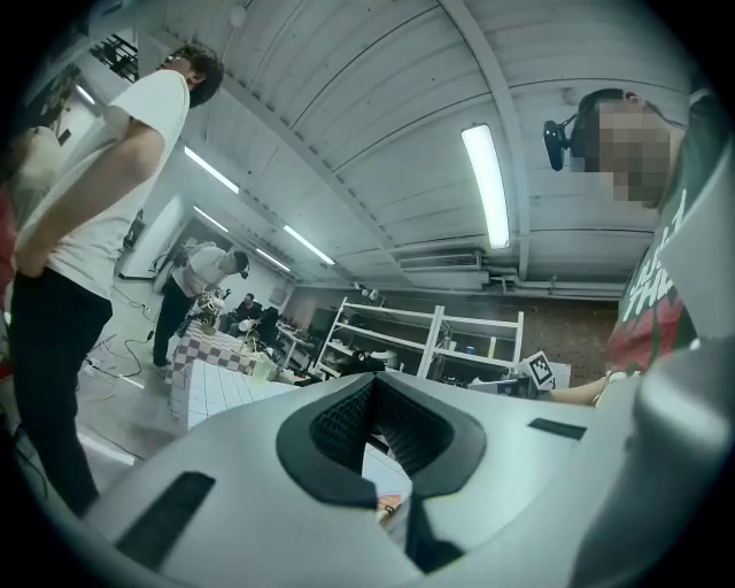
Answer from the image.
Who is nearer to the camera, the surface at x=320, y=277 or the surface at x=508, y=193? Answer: the surface at x=508, y=193
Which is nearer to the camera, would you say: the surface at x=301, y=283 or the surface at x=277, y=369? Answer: the surface at x=277, y=369
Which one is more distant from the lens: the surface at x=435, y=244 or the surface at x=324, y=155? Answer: the surface at x=435, y=244
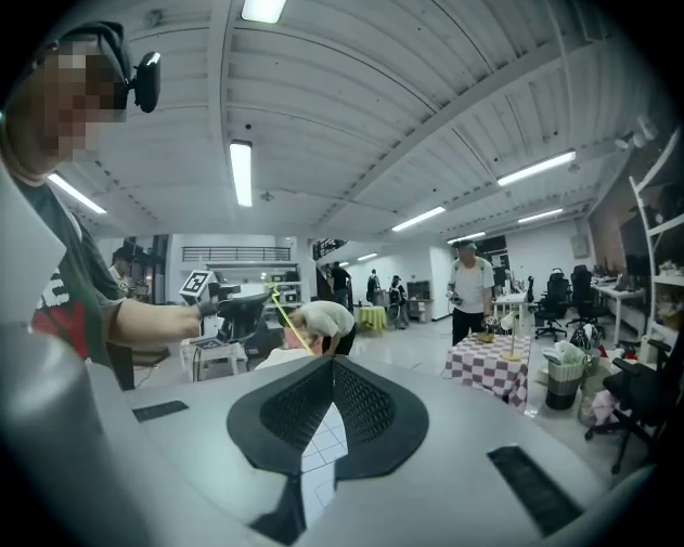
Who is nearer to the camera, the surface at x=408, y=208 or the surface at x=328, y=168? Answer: the surface at x=328, y=168
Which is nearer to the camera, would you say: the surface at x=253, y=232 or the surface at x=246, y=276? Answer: the surface at x=246, y=276
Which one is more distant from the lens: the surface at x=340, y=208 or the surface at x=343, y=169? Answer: the surface at x=340, y=208
